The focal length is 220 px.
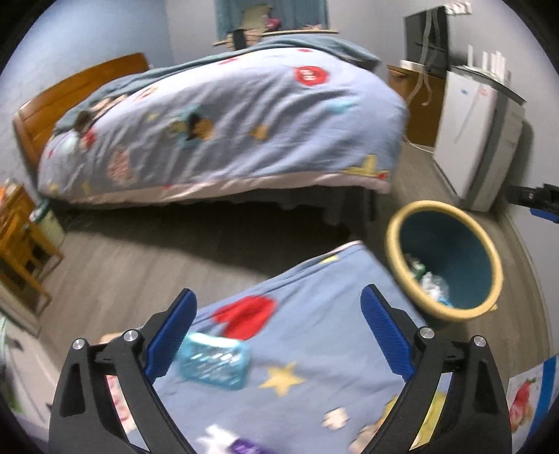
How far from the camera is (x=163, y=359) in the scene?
0.213 ft

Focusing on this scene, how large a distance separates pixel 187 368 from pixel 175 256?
0.520 meters

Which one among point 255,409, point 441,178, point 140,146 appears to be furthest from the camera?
point 441,178

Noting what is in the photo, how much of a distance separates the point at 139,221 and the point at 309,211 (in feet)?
2.449

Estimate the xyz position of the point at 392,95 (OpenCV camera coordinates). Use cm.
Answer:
(22.7, -27.1, 32.6)

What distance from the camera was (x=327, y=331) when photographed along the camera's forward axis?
10.41 inches

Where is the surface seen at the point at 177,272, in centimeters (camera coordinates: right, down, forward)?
(-33.2, 13.7, 63.6)

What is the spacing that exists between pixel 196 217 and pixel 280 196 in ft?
1.379

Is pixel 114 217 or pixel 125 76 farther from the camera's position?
pixel 125 76

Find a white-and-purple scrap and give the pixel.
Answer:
[227,442]

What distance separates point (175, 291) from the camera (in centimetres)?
59.0

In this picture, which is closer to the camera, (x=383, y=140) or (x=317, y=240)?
(x=383, y=140)

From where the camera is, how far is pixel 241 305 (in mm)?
291

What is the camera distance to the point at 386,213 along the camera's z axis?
73.2cm

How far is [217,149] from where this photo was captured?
473mm

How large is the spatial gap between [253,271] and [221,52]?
119.39 inches

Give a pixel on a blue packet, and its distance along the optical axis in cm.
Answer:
[215,363], 23.3 cm

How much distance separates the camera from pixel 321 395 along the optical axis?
206 millimetres

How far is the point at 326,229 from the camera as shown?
702 millimetres
